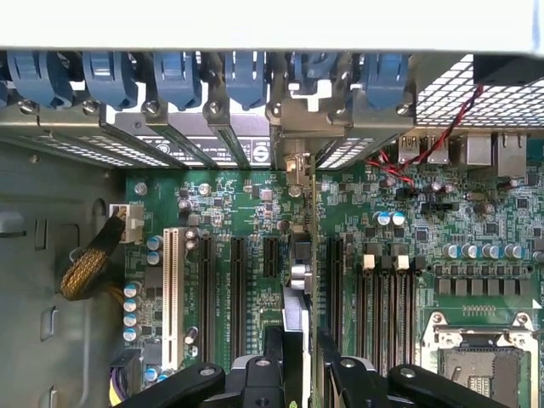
Where along the depth axis is the green motherboard seen at [246, 212], counting from the camera? Use a full sentence.
Answer:
The green motherboard seen at [246, 212] lies at roughly 21.8 centimetres from the camera.
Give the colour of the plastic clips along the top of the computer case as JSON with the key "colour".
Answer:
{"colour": "blue"}
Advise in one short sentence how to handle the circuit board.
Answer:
Hold it by its edges and guard against static discharge.
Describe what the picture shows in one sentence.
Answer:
A black gripper reaches into an open metal computer case, over a green circuit board with expansion slots, capacitors and cables.
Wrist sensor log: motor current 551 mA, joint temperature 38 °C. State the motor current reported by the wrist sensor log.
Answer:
551 mA
Tell me the distance from the camera to the spot at pixel [501, 140]. Use a full sentence.
Answer:
From the viewpoint of this photo, the spot at pixel [501, 140] is 18.8 centimetres away.
Answer this for the image: the spot at pixel [91, 280] closer to the camera than the spot at pixel [172, 30]?
Answer:
no
